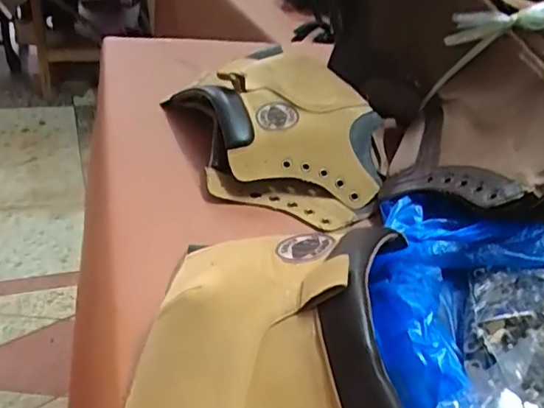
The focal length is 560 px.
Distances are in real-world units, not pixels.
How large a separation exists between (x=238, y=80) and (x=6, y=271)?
1.52 m

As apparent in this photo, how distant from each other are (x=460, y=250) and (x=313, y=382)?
190 millimetres

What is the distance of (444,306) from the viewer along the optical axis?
39.1 cm

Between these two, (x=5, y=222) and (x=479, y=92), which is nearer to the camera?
(x=479, y=92)

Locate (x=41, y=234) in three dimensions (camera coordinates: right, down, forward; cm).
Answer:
(-86.1, 11.4, 208.7)

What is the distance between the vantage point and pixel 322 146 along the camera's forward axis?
0.52 m

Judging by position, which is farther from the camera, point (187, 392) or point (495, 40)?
point (495, 40)

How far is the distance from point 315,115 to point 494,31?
6.75 inches

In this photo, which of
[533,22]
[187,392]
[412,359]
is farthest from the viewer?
[533,22]

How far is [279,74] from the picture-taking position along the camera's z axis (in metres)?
0.56

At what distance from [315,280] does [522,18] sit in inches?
12.30

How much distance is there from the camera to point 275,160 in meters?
0.50

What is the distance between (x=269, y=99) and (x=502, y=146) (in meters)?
0.22

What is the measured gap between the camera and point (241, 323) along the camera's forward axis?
0.966 ft

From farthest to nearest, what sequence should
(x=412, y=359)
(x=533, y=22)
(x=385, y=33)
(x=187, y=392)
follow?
(x=385, y=33) > (x=533, y=22) > (x=412, y=359) > (x=187, y=392)

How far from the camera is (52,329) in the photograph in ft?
4.80

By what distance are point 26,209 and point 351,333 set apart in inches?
90.08

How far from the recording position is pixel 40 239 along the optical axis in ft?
6.87

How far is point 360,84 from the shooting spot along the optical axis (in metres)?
0.61

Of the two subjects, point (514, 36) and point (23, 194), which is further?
point (23, 194)

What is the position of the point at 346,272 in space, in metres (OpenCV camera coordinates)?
(0.039, 0.036, 0.291)

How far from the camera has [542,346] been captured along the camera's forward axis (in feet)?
1.10

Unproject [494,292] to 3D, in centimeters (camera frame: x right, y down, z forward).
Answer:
(14.8, 5.9, 37.2)
